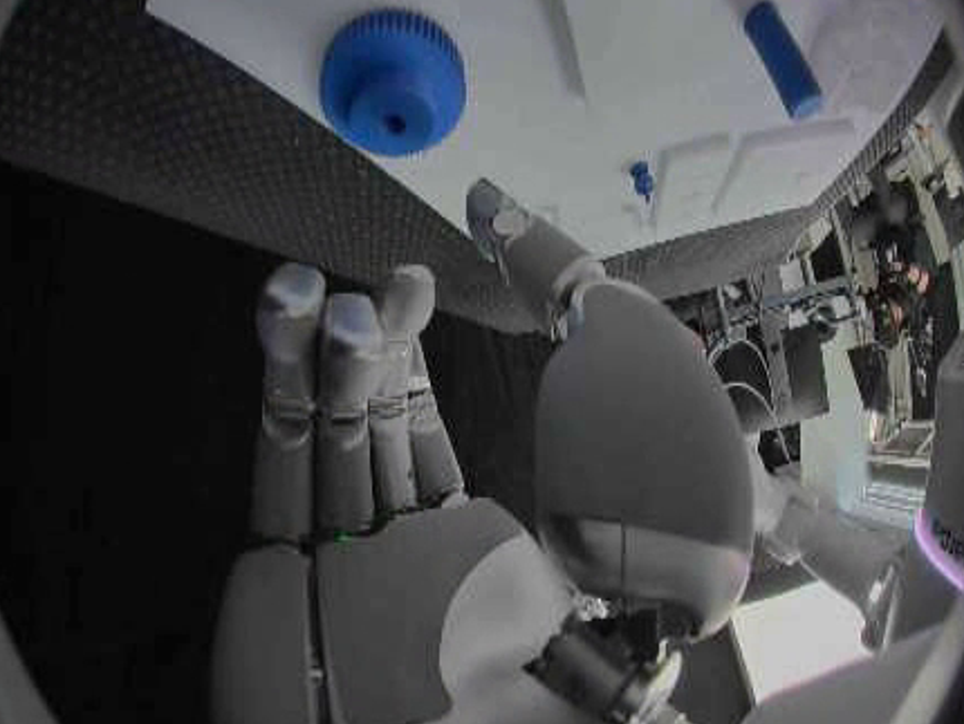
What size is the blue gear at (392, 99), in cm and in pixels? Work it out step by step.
Actual size ~ 4.5 cm
Edge pixels: (392, 12), (392, 155)
Apparent size = 155 - 12 = 143 px
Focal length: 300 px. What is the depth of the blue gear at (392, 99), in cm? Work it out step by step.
Distance from the camera = focal length * actual size / apparent size = 300 * 4.5 / 143 = 9.4 cm
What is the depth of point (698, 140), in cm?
14.5
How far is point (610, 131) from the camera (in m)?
0.15
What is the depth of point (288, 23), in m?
0.07
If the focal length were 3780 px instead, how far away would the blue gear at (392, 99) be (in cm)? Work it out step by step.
Distance from the camera = focal length * actual size / apparent size = 3780 * 4.5 / 143 = 119.0 cm
